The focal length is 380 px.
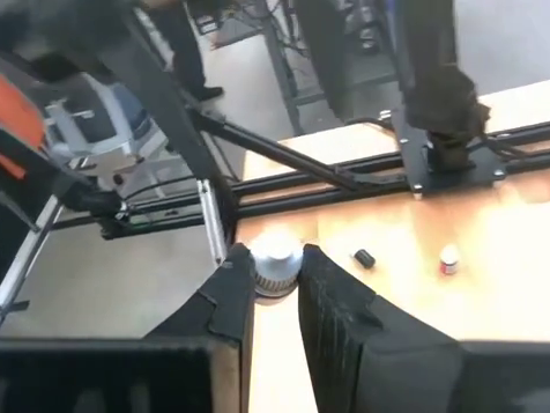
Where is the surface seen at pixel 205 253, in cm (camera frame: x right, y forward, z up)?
(-32.3, 169.0, -21.7)

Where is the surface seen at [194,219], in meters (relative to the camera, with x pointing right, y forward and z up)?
(-0.149, 0.678, -0.023)

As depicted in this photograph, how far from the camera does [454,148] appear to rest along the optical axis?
548 mm

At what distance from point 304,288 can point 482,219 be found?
0.53 metres

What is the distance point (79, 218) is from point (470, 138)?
221.4cm

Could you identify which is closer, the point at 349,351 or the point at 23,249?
the point at 349,351

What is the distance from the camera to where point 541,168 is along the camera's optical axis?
0.56 metres

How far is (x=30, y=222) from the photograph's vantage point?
2145mm

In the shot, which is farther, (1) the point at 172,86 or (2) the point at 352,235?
(2) the point at 352,235

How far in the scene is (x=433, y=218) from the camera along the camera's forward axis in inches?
22.13

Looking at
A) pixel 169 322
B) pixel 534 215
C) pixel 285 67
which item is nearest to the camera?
pixel 169 322

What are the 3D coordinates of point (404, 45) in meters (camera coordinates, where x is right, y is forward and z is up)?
(0.145, 0.429, 0.180)

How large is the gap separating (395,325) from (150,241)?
191.9 centimetres

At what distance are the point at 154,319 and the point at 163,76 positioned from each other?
1.56 m

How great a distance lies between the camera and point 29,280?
6.386 feet

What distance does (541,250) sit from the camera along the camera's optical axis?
0.49m

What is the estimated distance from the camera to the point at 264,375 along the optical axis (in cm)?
48.3

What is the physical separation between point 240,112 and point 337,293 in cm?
231.3

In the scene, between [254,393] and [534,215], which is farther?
[534,215]

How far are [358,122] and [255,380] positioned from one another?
504 millimetres

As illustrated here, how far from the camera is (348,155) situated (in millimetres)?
687

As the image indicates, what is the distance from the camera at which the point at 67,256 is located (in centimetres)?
198.0

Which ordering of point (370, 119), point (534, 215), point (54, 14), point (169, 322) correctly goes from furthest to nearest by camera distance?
1. point (370, 119)
2. point (534, 215)
3. point (54, 14)
4. point (169, 322)
